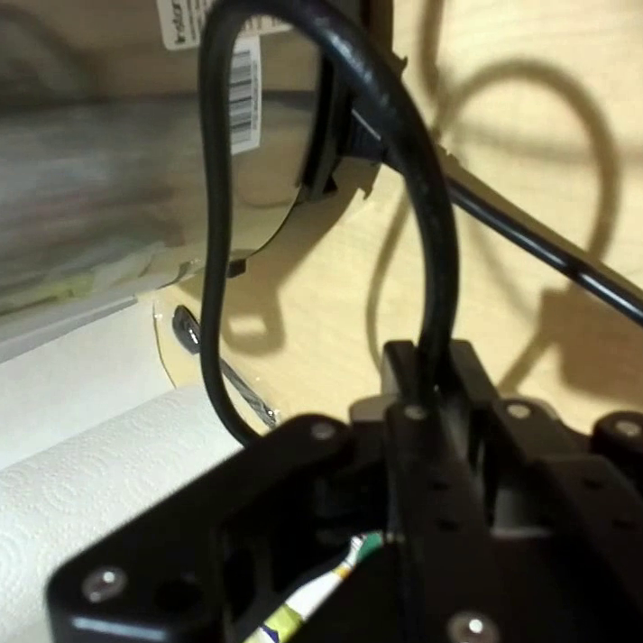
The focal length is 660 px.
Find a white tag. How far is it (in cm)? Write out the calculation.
Position in the image: (243, 106)
Edges: (244, 37), (244, 151)
Span in pixels = 151 − 37 = 114 px
Physical span ≈ 3.9 cm
Depth = focal length × physical span ÷ span in pixels = 660 × 3.9 ÷ 114 = 22.6 cm
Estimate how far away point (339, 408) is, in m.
0.41
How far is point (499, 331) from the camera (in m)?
0.29
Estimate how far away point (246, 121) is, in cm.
23.8
